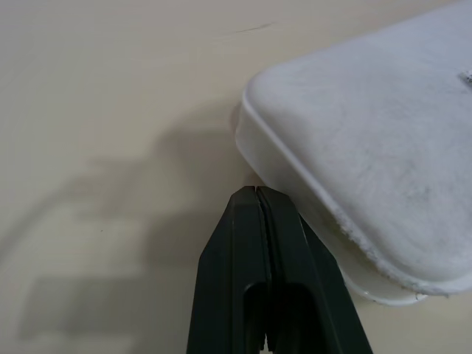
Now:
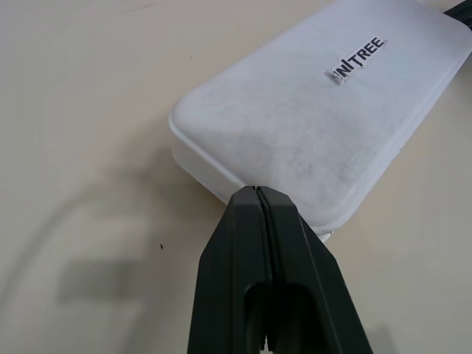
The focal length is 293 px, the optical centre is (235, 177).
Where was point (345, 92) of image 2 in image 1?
out of view
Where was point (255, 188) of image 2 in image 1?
moved
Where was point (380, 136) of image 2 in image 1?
out of view
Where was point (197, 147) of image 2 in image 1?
moved
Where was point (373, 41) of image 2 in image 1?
out of view
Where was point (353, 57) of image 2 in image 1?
out of view
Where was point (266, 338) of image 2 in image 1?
on the gripper
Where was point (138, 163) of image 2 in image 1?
hidden
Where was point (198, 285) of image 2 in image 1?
on the gripper
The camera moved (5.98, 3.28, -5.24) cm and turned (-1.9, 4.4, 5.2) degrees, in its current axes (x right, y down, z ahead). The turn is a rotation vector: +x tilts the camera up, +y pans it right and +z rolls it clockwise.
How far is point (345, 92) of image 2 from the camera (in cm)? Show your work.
In image 1: out of view, so can't triangulate
Depth by eye ≈ 12.7 cm
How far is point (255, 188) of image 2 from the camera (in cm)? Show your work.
In image 1: it moved, so can't triangulate
Depth by eye ≈ 8.7 cm
